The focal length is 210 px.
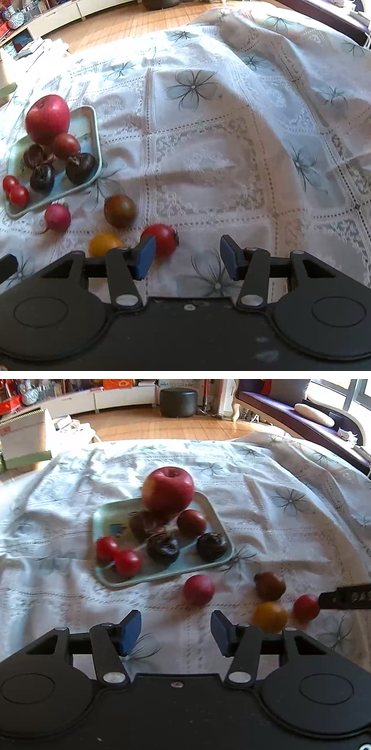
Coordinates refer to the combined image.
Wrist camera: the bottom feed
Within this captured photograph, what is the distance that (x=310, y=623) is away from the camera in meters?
0.23

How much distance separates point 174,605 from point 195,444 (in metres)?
0.46

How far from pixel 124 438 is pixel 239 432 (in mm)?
1016

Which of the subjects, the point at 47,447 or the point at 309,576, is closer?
the point at 309,576

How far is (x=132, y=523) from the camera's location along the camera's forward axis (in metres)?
0.28

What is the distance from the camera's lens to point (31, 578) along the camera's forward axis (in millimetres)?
238

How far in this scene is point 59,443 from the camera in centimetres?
62.1

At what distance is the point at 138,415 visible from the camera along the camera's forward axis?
1.80 metres

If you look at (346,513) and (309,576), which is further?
(346,513)

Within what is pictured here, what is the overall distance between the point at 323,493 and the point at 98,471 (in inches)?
21.34

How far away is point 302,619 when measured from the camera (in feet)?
0.73

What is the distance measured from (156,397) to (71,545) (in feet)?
8.10

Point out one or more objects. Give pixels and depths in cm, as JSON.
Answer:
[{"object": "big apple", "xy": [168, 489], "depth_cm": 26.2}, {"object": "pale green tray", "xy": [107, 516], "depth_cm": 30.7}]

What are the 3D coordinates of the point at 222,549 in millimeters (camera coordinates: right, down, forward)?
(49, -20, 274)

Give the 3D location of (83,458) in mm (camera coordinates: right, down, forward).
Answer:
(-274, -288, 479)

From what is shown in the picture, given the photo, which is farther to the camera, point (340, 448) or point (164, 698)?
point (340, 448)

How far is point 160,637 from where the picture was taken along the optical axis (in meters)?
0.22

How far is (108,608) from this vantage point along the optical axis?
21.8cm
